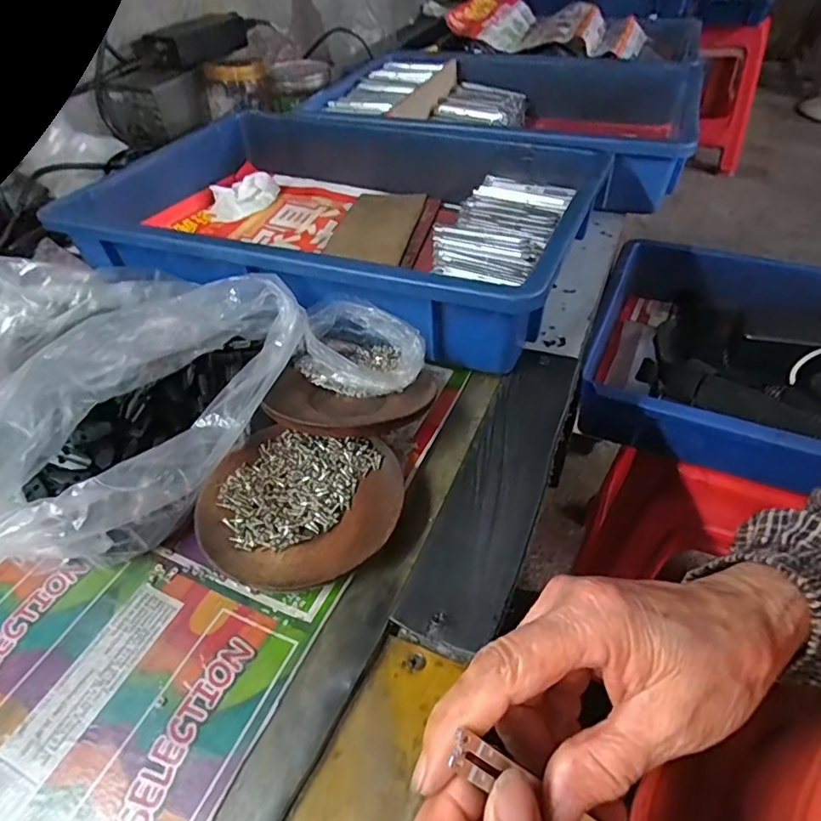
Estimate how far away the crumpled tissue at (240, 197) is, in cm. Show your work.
Edges: (208, 210), (278, 185)
Actual size ≈ 8.3 cm
Size in pixels = sqrt((278 - 208)^2 + (210 - 185)^2) = 74 px
Focal length ≈ 540 px
Distance from the camera = focal length * actual size / size in pixels = 540 * 8.3 / 74 = 60.6 cm
